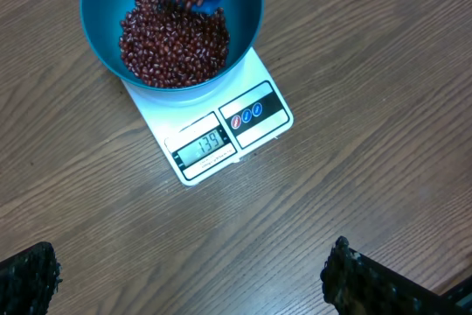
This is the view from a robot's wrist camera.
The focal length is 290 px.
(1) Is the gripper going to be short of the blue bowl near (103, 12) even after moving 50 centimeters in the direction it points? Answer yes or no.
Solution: no
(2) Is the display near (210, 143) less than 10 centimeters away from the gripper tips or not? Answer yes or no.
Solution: no
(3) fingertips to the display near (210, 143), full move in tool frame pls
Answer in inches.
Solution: right: 0.6, down: 2.3, forward: 9.3
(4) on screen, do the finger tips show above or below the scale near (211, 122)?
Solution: below
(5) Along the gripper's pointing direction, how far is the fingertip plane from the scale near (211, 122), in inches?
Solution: 9.7
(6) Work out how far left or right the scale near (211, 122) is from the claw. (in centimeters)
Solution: right: 1.8
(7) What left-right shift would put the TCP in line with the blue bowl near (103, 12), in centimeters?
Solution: left: 9.5
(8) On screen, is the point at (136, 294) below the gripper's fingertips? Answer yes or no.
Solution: yes
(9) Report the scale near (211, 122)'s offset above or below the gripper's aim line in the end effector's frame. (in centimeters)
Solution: down: 3.6
